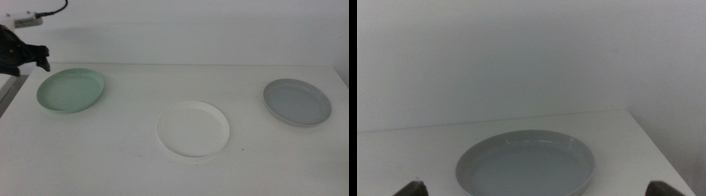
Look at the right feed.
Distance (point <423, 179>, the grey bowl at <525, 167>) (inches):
5.7
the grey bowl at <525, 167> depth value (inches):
19.3
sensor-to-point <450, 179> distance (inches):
18.8
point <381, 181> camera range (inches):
18.6
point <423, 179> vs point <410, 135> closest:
point <423, 179>
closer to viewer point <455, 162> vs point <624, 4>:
point <455, 162>
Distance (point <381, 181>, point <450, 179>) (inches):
3.7
